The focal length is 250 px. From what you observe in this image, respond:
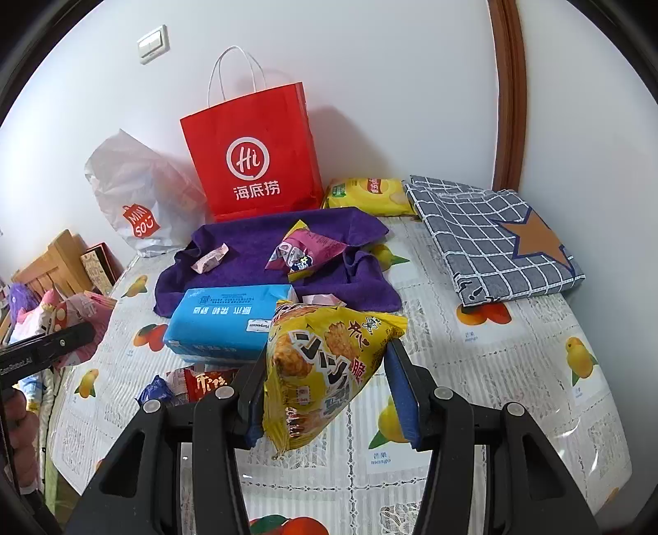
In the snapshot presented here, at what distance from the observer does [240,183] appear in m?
0.429

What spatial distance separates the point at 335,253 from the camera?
0.354m

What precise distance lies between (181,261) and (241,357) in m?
0.248

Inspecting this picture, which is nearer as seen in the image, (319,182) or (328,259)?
(328,259)

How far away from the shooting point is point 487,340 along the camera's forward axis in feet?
0.831

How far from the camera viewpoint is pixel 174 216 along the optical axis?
439 millimetres

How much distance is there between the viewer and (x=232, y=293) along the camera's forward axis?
0.918 ft

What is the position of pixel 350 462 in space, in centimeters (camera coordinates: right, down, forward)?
(1.4, 16.2, 18.3)

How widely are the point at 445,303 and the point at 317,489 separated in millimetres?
258

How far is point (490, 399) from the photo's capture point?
20.3 cm

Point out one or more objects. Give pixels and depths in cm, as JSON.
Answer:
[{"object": "yellow snack bag", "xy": [329, 362], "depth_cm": 8.8}, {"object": "purple towel", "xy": [246, 243], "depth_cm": 46.2}, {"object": "yellow chips bag", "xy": [370, 196], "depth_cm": 46.9}, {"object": "folded checked cloth", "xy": [493, 243], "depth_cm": 35.3}, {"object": "blue tissue pack", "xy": [222, 321], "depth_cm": 25.1}, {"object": "fruit-print table", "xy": [514, 371], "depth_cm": 21.9}]

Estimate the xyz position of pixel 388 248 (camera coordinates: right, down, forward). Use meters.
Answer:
(0.087, -0.050, 0.396)

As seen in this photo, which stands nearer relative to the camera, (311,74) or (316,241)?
(316,241)

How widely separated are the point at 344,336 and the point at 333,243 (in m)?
0.273

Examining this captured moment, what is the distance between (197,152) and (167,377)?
38.4 centimetres

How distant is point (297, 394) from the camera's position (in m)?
0.083

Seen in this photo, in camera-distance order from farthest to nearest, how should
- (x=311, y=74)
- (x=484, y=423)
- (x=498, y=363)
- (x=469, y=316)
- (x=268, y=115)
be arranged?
1. (x=311, y=74)
2. (x=268, y=115)
3. (x=469, y=316)
4. (x=498, y=363)
5. (x=484, y=423)

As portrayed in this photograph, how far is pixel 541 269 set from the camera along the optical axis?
11.28 inches
